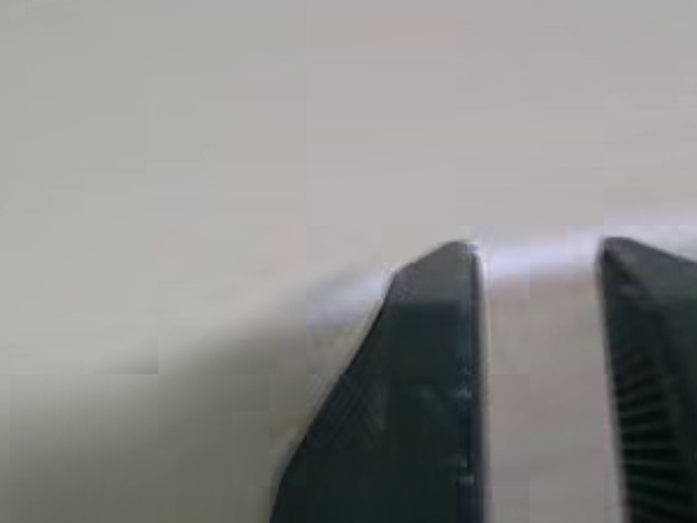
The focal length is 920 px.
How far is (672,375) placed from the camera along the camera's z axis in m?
0.069

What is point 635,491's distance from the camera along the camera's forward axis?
78mm

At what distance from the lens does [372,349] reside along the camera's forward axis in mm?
75

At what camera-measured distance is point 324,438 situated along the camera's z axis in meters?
0.068
